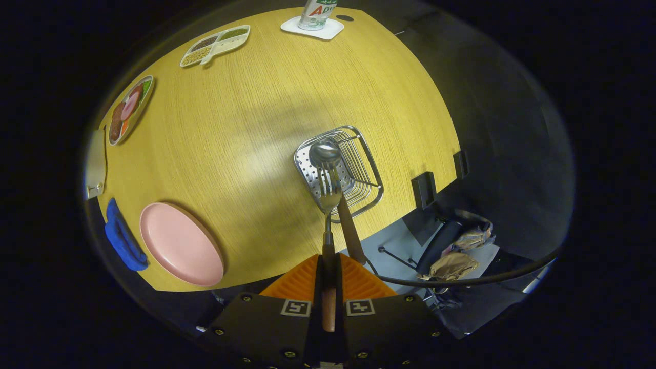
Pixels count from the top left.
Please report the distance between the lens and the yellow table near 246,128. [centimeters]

Roughly 22.8 centimeters.

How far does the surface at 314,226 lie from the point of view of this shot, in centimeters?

Somewhere near 28.5 centimeters.

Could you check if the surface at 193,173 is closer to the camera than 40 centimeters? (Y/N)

Y

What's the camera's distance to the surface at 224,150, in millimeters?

It's about 223 millimeters away.

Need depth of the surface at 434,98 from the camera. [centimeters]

It's 33.9 centimeters away.

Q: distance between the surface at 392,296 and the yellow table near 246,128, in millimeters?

Looks like 295 millimeters.

